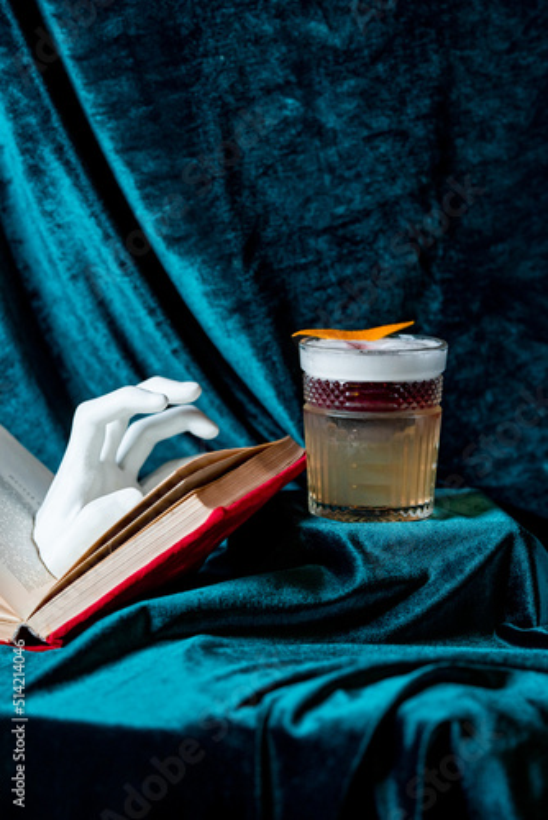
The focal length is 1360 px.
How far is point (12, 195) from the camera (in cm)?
94.1
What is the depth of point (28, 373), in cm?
94.3
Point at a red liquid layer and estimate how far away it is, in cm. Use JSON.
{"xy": [373, 394], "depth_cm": 76.8}
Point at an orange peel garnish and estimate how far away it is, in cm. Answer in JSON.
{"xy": [355, 332], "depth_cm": 82.4}
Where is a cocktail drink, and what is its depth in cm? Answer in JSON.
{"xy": [373, 425], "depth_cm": 77.2}
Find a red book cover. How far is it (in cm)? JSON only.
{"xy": [178, 556], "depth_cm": 71.7}
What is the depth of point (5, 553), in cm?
75.7
